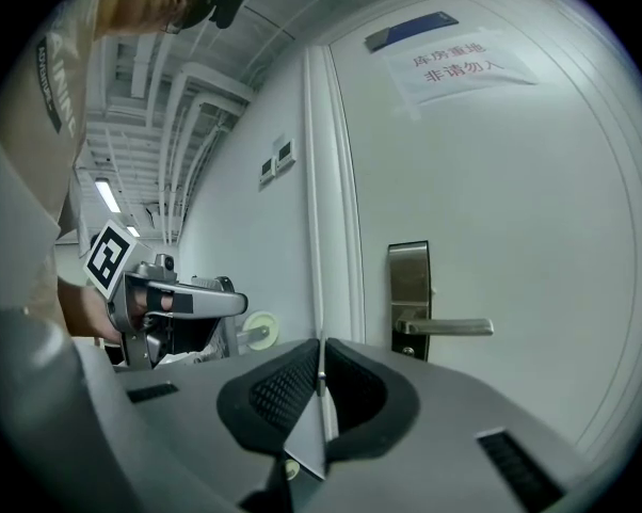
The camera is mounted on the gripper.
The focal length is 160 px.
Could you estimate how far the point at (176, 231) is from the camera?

129.7 in

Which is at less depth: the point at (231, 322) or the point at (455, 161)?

The point at (455, 161)

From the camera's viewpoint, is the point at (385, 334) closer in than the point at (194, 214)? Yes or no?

Yes

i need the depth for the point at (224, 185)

37.5 in

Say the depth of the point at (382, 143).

11.3 in

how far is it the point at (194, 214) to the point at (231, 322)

93.8 in

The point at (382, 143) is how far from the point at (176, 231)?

192.6 in

